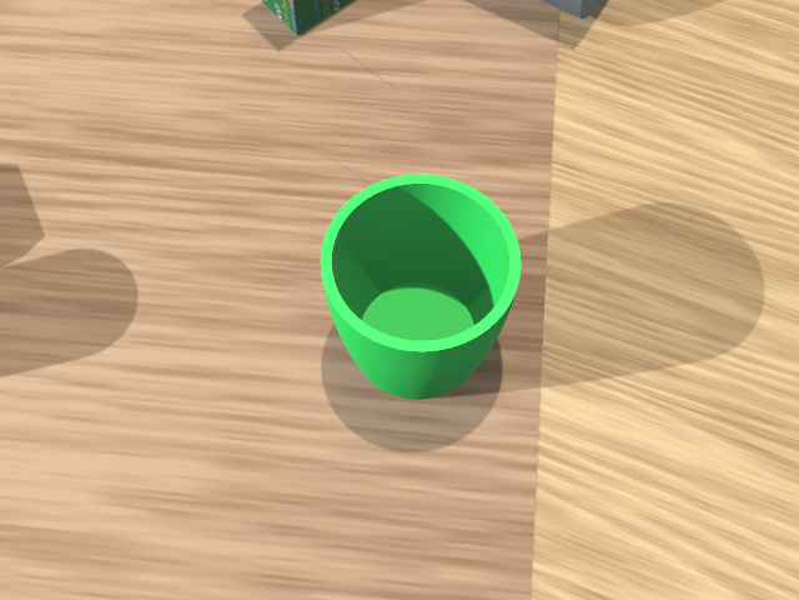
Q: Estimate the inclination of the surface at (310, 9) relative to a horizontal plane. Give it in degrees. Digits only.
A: 90
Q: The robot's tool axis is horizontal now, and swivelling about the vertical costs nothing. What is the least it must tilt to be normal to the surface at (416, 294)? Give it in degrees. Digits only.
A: 90
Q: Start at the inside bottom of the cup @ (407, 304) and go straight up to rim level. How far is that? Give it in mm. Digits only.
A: 50
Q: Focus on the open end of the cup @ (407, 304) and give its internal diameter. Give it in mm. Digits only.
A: 48
